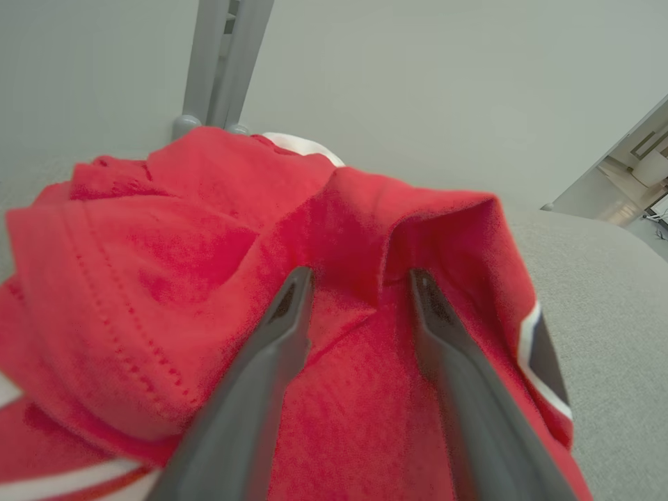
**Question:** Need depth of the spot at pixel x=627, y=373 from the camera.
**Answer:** 11.0 inches

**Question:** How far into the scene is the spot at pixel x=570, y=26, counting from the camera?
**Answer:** 22.0 inches

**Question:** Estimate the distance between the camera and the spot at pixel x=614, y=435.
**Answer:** 8.8 inches

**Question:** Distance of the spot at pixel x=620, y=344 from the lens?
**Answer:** 12.1 inches

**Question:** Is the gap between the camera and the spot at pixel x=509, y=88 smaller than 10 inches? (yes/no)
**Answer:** No

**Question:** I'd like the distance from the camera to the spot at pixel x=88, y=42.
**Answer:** 15.5 inches

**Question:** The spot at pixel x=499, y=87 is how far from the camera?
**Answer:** 24.4 inches

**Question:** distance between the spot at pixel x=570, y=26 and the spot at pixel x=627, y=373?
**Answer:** 23.3 inches

